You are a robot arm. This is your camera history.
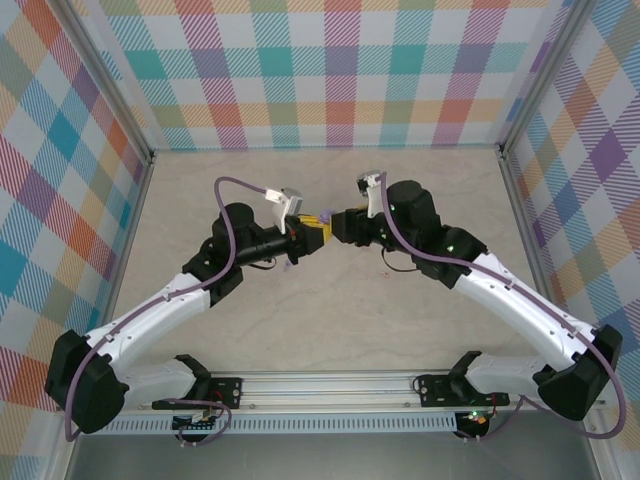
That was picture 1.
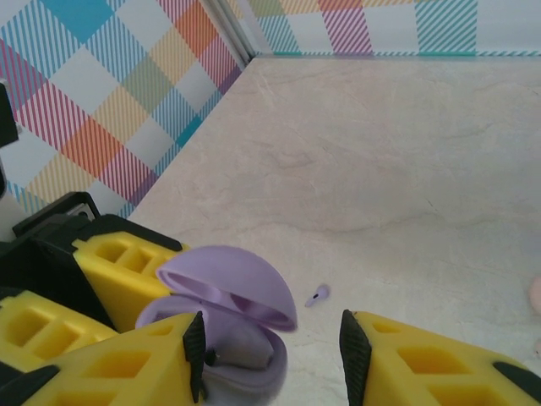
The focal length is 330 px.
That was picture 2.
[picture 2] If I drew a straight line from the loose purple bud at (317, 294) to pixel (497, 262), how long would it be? 19.8 cm
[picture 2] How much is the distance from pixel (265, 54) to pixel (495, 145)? 56.9 cm
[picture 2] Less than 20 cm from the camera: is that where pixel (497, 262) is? no
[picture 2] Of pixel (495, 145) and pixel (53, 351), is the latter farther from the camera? no
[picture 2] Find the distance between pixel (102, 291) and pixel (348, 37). 65.8 cm
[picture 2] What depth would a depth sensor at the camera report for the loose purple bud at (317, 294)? 41.1 cm
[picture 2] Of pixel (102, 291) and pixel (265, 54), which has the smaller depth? pixel (102, 291)
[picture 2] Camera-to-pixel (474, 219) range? 37.9 cm
